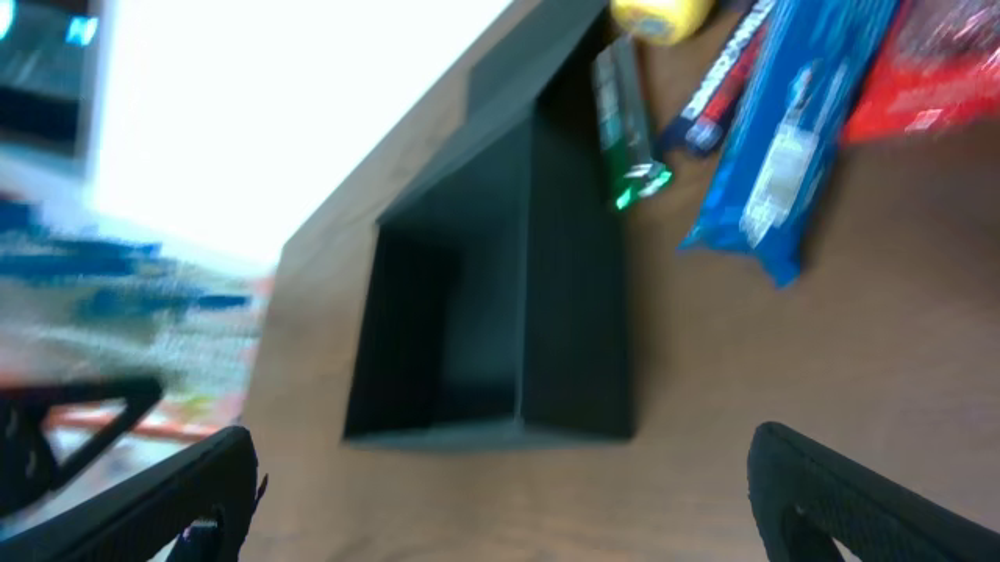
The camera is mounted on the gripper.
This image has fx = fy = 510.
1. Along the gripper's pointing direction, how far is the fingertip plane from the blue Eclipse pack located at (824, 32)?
16.5 cm
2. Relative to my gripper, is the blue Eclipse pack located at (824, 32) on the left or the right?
right
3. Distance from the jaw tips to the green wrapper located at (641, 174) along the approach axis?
22.6 cm
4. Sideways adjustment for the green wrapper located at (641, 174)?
8.4 cm right
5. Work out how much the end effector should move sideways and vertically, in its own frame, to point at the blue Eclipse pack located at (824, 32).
13.7 cm right; 7.8 cm up
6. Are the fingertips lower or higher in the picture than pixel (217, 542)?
higher
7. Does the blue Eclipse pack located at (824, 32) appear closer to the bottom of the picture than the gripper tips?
no
